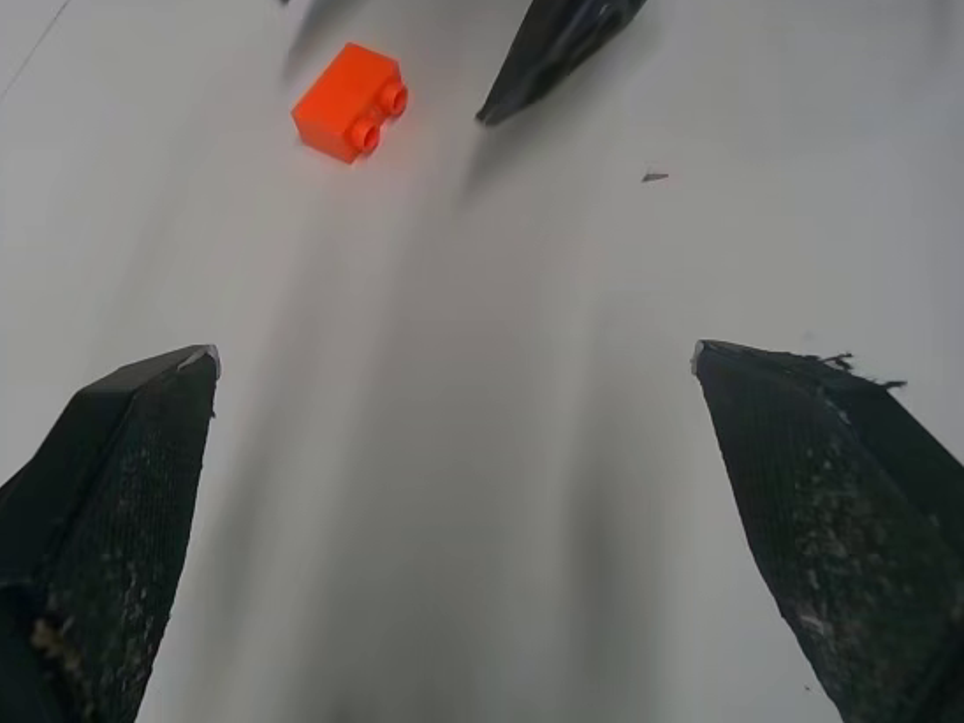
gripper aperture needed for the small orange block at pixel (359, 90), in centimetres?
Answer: Roughly 2.3cm.
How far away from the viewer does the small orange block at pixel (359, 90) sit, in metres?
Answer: About 0.203m.
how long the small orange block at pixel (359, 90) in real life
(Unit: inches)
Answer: It's 1.3in long.
